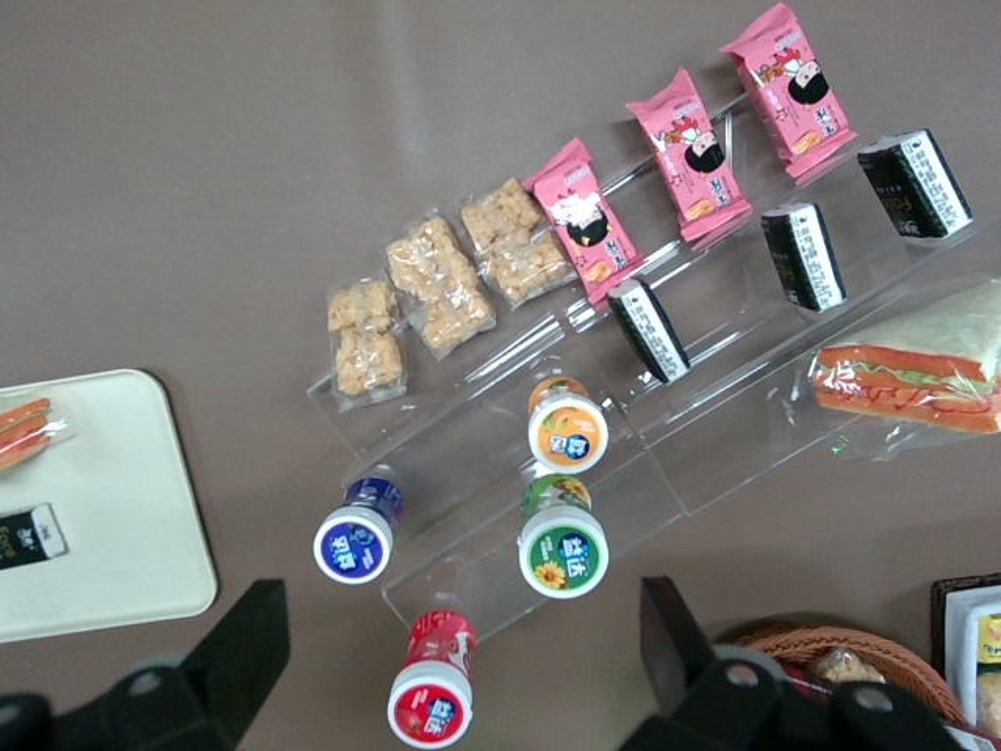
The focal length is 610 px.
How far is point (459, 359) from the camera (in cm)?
58.1
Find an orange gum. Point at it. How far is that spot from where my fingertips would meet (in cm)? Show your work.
Where the fingertips would meet: pixel (469, 583), depth ≈ 15.5 cm
Orange gum: pixel (566, 427), depth ≈ 41.8 cm
Forward = object depth - fingertip depth = 41.8 - 15.5 = 26.3 cm
Right of the fingertips ≈ 5.1 cm
Down from the fingertips ≈ -1.8 cm
Straight-line distance = sqrt(forward^2 + right^2 + down^2) = sqrt(26.3^2 + 5.1^2 + (-1.8)^2) = 26.9 cm
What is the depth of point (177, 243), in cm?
56.6
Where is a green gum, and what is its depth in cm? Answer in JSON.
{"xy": [563, 542], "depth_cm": 36.9}
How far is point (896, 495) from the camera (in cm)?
59.8
